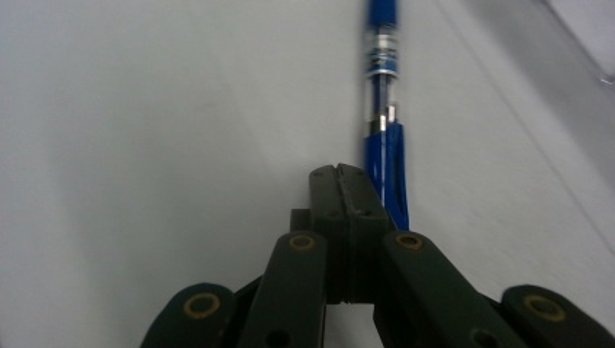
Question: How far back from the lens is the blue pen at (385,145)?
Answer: about 11.4cm

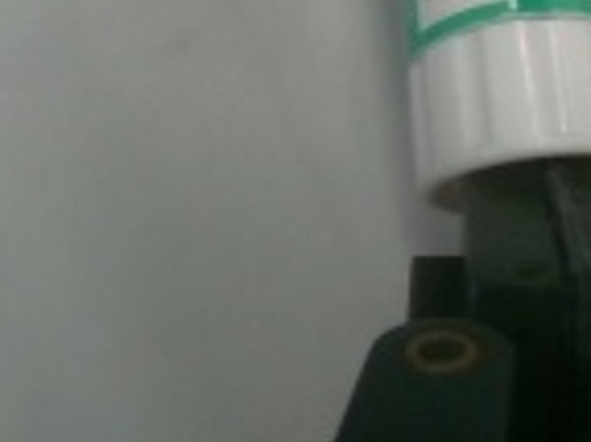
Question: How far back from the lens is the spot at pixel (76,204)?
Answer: about 13.0cm

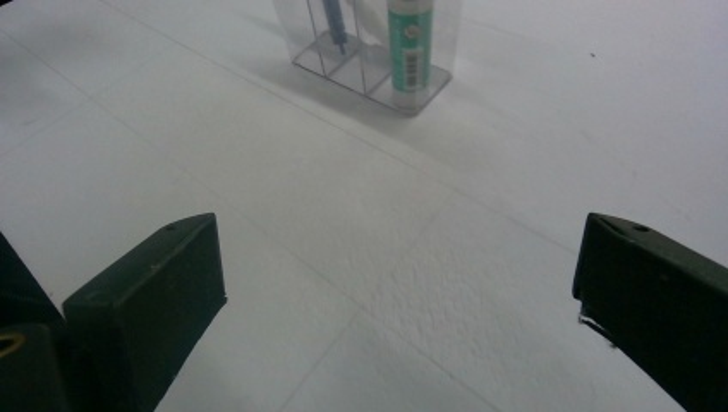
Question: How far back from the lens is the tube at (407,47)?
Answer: about 22.3cm

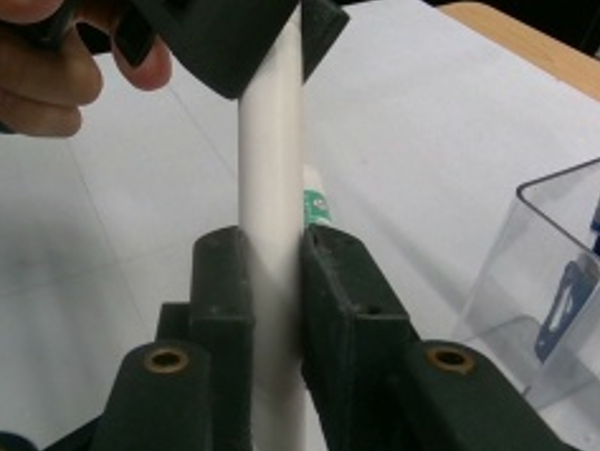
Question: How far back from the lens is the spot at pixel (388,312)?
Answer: about 7.3cm

